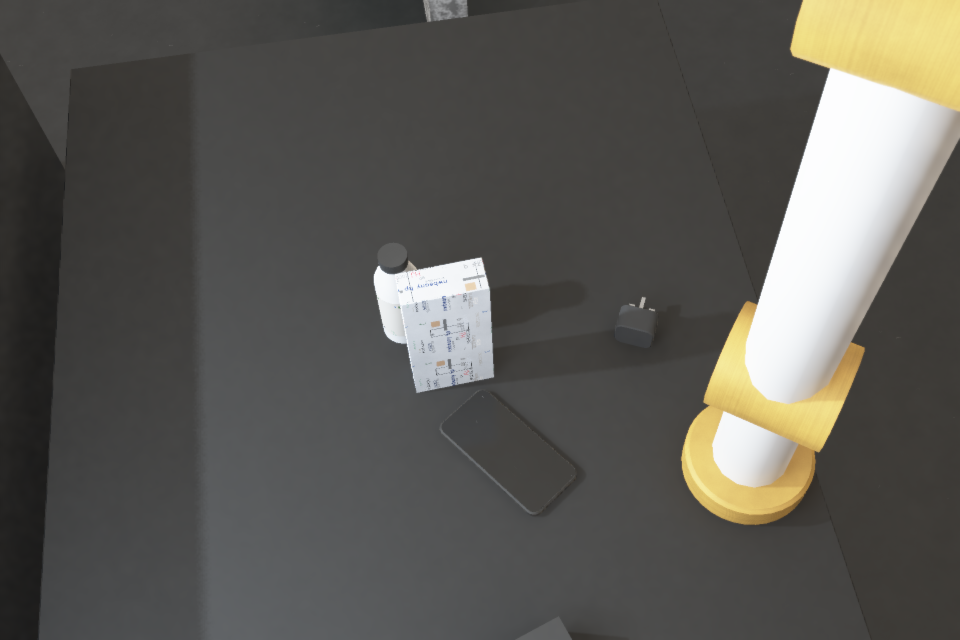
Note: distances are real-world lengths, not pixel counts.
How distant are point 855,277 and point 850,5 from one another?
0.25 metres

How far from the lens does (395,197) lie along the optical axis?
4.317ft

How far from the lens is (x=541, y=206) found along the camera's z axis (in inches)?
51.25

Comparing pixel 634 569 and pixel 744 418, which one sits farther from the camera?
pixel 634 569

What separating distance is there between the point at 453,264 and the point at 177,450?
36.2cm

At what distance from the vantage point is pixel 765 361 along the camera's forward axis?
86.5 cm

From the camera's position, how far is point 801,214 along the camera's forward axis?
673 mm

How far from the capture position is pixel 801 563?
3.506 ft

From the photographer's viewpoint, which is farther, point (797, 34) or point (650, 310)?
point (650, 310)

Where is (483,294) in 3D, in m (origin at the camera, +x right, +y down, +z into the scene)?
(0.003, -0.024, 1.042)

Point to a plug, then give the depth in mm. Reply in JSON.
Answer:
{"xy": [636, 325], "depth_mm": 1173}

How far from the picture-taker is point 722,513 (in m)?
1.08

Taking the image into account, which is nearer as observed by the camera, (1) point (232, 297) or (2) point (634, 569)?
(2) point (634, 569)

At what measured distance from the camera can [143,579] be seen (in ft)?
3.55

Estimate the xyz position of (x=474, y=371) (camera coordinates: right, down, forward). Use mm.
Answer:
(-6, 54, 1165)

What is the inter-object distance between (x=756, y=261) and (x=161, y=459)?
54.40 inches

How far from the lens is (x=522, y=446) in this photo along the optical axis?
1.13 m

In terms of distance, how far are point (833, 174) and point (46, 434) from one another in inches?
43.06
